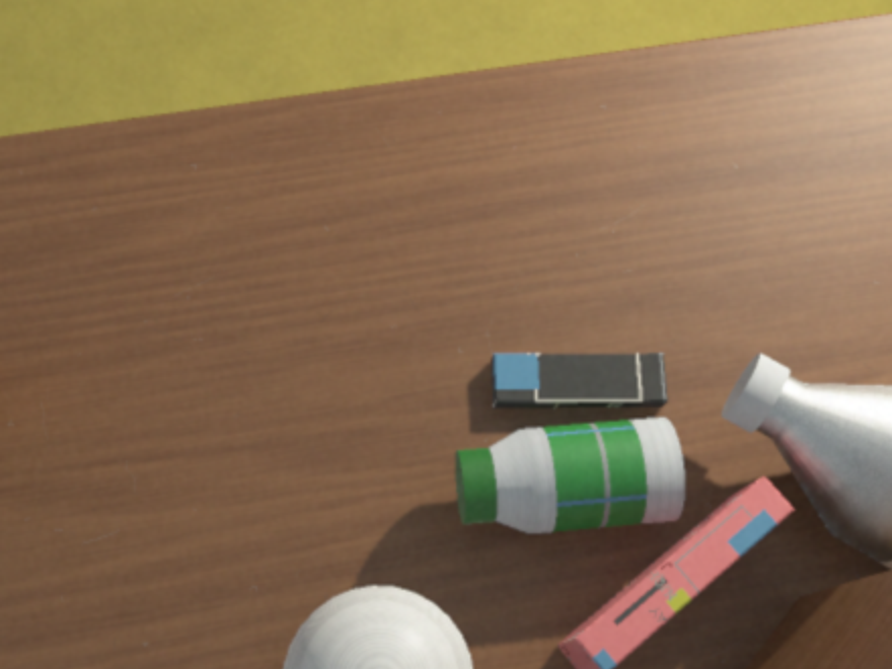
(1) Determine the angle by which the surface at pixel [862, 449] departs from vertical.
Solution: about 55 degrees
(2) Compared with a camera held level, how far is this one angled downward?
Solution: about 70 degrees
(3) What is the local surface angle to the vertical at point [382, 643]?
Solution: about 69 degrees
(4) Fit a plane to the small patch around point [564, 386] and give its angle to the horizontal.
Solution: about 0 degrees
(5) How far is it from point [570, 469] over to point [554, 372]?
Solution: about 6.0 cm
